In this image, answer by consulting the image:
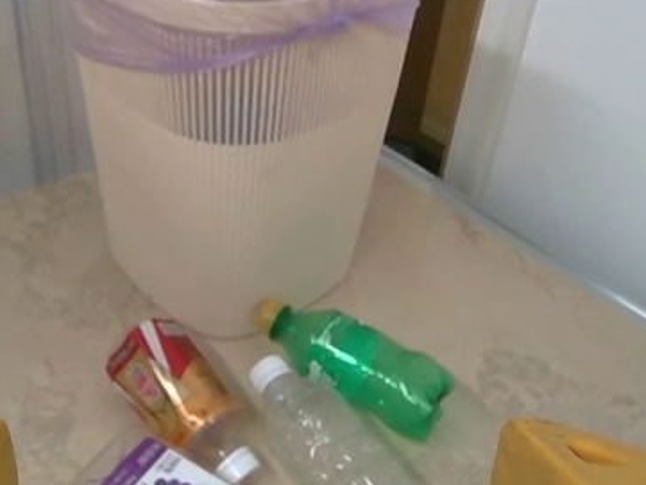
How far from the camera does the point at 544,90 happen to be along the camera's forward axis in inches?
31.31

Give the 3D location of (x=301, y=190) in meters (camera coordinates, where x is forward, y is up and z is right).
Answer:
(0.543, 0.040, -0.017)

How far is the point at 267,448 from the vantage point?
52.4 centimetres

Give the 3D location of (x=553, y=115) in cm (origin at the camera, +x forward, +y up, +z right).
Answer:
(79.8, 14.1, 25.3)

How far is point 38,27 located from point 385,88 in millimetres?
420

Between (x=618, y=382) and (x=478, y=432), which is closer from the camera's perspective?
(x=478, y=432)

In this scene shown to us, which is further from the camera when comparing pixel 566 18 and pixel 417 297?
pixel 566 18

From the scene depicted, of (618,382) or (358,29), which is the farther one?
(618,382)

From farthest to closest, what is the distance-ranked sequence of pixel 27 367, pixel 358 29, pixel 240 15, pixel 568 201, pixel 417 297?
1. pixel 568 201
2. pixel 417 297
3. pixel 27 367
4. pixel 358 29
5. pixel 240 15

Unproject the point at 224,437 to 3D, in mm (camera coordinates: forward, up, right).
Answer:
(493, -135, -69)

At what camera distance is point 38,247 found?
67.5 cm

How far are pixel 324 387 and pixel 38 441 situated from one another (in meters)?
0.21

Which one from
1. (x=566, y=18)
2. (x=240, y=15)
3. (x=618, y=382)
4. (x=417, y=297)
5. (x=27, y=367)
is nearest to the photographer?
(x=240, y=15)

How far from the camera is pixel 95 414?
531 millimetres

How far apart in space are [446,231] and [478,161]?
0.554 ft

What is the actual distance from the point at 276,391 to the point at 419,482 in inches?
4.74

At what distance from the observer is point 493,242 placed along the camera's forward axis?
2.519 ft

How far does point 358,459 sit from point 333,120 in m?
0.24

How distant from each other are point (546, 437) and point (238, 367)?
51.2cm

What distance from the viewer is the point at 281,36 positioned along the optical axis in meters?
0.44

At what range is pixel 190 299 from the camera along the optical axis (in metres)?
0.58

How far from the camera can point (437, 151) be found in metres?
0.95

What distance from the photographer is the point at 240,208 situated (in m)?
0.52
